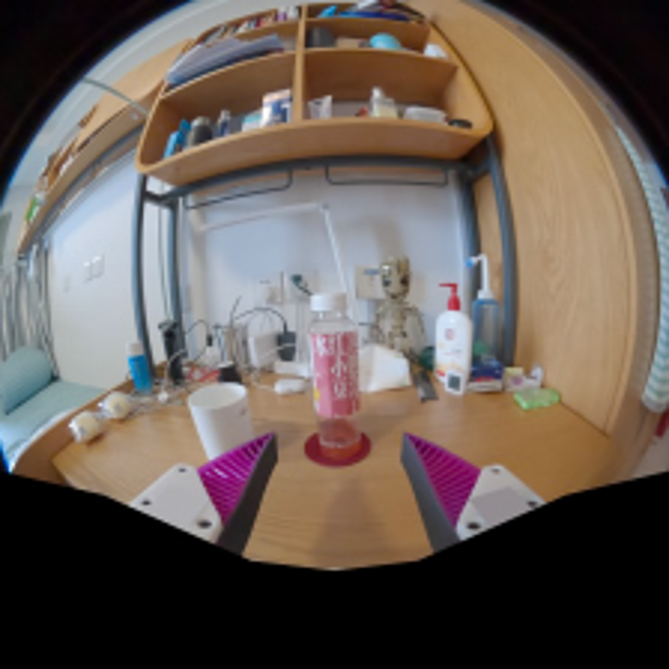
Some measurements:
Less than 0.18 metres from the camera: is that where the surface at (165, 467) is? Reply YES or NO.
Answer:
NO
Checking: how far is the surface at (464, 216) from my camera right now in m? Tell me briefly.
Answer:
Close to 0.590 metres.
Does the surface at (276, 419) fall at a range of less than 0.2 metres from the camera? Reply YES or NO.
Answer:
NO
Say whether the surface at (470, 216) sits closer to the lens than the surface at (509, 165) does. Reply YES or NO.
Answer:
NO
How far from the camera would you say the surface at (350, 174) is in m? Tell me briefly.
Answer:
Its depth is about 0.587 metres.
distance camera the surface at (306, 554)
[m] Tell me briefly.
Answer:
Looks like 0.154 metres.
